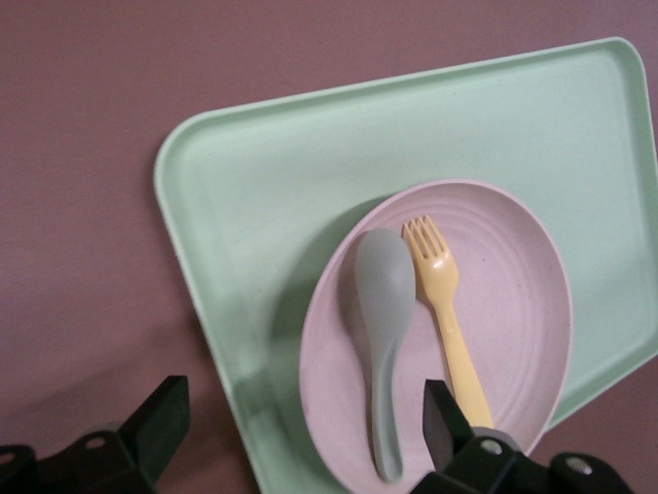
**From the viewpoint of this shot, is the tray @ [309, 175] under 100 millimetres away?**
No.

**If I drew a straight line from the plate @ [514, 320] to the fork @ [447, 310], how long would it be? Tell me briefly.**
That's roughly 65 millimetres.

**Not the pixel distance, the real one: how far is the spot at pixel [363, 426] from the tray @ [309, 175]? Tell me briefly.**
I get 148 millimetres.

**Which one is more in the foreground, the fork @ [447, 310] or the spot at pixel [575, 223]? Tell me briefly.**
Pretty sure it's the fork @ [447, 310].

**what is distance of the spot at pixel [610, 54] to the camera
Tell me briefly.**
316 millimetres.

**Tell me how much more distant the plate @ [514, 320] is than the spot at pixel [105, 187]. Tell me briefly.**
It's 90 millimetres deeper.

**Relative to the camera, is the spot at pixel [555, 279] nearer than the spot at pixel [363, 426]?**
No.

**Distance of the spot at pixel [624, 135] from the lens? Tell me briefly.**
Roughly 329 millimetres.

